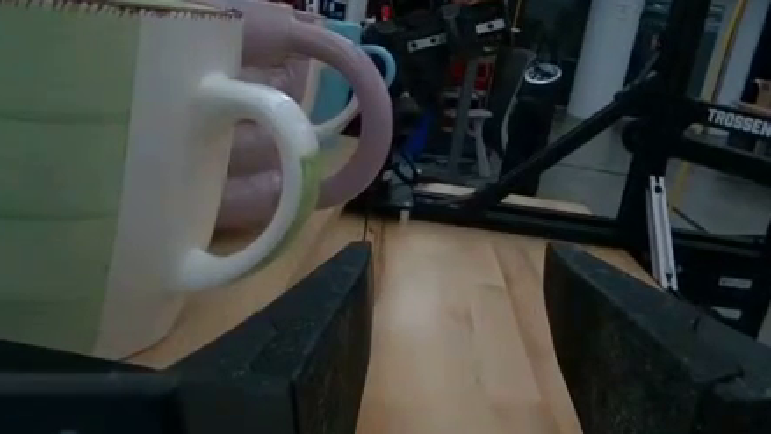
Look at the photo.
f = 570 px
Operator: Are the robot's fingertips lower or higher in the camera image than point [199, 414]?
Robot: higher
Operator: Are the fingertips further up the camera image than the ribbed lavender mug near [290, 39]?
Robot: no
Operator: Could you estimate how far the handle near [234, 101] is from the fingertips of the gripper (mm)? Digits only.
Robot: 82
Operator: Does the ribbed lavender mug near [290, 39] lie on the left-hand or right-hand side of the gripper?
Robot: left
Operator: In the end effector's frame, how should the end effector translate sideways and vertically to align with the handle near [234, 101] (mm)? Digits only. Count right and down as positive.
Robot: -59, -22
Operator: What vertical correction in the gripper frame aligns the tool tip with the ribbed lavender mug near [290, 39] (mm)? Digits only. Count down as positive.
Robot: -26
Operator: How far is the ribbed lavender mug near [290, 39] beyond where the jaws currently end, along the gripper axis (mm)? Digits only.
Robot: 154
